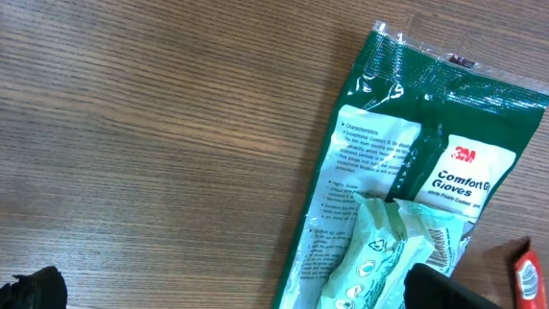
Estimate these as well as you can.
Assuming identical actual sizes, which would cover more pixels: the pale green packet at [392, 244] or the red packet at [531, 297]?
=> the pale green packet
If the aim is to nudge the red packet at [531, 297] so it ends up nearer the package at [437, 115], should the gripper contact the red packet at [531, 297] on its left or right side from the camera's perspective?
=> right
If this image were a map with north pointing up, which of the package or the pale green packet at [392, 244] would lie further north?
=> the package
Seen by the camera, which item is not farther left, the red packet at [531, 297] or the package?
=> the red packet
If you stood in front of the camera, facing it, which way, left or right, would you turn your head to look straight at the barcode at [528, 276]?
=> left
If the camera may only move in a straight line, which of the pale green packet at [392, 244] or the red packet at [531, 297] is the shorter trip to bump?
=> the pale green packet
